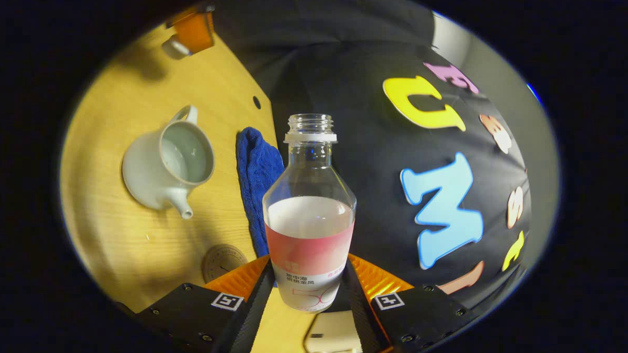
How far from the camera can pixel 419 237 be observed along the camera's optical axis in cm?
39.2

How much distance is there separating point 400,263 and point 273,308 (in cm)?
37.6

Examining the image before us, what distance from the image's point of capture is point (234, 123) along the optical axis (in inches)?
14.12

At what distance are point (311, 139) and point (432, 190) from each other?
1.642 feet

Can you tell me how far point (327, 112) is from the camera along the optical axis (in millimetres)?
576

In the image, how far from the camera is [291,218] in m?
0.080

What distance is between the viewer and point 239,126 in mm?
370

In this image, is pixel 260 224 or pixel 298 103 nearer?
pixel 260 224

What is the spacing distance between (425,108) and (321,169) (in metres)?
0.680

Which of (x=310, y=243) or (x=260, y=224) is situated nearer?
(x=310, y=243)

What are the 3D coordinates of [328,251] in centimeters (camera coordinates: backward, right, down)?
(-8.2, 0.8, 4.6)

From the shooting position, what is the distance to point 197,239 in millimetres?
143

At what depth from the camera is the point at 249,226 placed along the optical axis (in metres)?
0.233

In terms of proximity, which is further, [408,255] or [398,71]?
[398,71]

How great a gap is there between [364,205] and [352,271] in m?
0.380

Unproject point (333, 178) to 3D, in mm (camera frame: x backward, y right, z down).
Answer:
(-93, 11, 1)

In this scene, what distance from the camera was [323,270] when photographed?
8.5 centimetres
